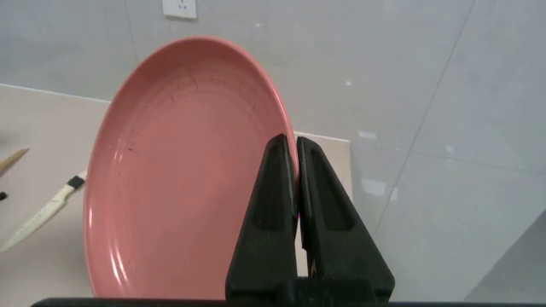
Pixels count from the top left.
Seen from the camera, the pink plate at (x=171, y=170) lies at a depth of 17.7 centimeters.
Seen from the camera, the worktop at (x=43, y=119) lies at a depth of 80.3 centimeters.
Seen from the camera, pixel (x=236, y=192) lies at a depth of 14.7 centimeters.
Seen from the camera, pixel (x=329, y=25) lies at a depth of 63.2 centimeters.
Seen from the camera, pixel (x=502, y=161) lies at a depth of 72.2 centimeters.
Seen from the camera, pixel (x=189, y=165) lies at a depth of 16.9 centimeters.
